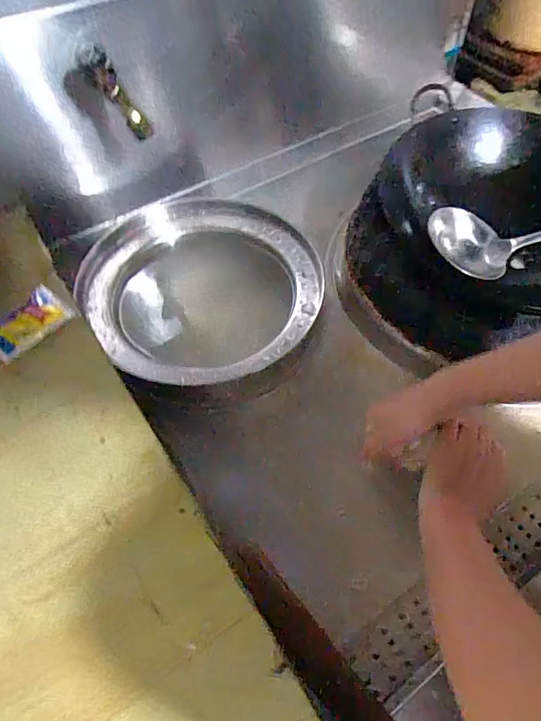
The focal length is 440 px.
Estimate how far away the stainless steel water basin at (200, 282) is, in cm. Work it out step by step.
Opposite edges: (73, 291), (325, 291)
Physical size ≈ 33.0 cm
Size in the image = 325 − 73 = 252 px
Depth = focal length × physical size ÷ size in the image = 440 × 33.0 ÷ 252 = 57.6 cm
